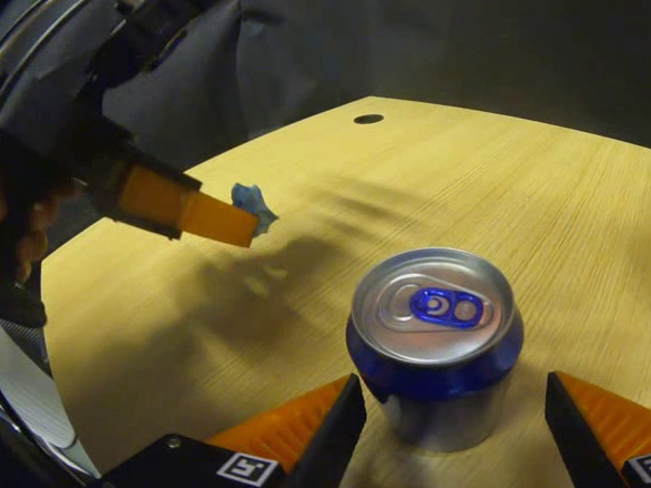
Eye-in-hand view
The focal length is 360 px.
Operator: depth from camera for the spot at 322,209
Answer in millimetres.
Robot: 380 millimetres
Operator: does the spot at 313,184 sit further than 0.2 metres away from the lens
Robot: yes
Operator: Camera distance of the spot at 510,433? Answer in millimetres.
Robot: 151 millimetres
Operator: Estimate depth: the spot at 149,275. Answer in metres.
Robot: 0.363 metres
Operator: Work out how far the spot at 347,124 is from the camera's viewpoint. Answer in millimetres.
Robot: 582 millimetres
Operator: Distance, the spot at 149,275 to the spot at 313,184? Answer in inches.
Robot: 9.1 inches
